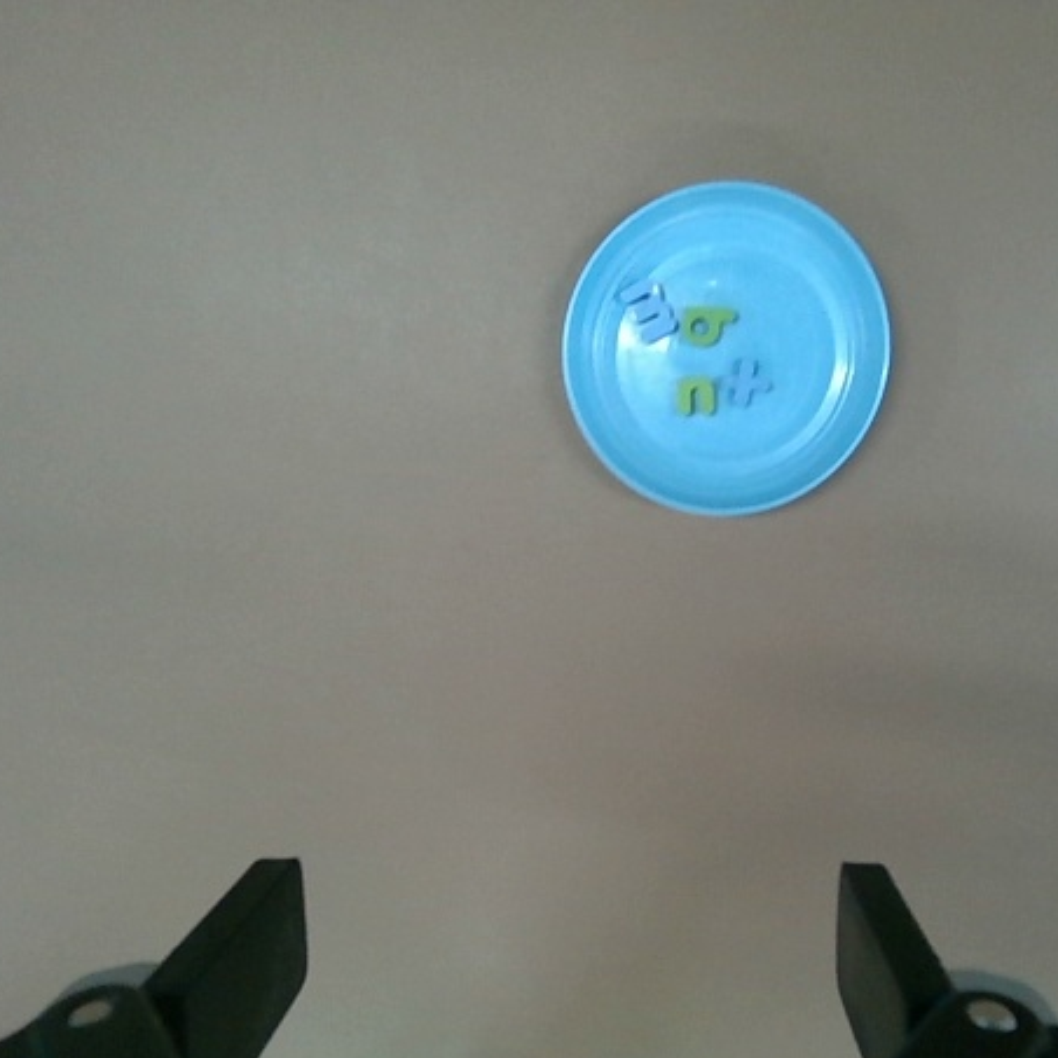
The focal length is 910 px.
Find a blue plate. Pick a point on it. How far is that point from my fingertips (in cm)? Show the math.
Where the fingertips would meet: at (570, 915), depth ≈ 16.4 cm
Blue plate: at (775, 443), depth ≈ 57.9 cm
Ahead = object depth - fingertip depth = 57.9 - 16.4 = 41.5 cm
Right of the fingertips ≈ 10.5 cm
Down from the fingertips ≈ -14.4 cm
Distance = sqrt(ahead^2 + right^2 + down^2) = sqrt(41.5^2 + 10.5^2 + (-14.4)^2) = 45.2 cm
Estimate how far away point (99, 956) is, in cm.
70.2
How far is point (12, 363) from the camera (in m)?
0.619
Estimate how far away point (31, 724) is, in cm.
67.0
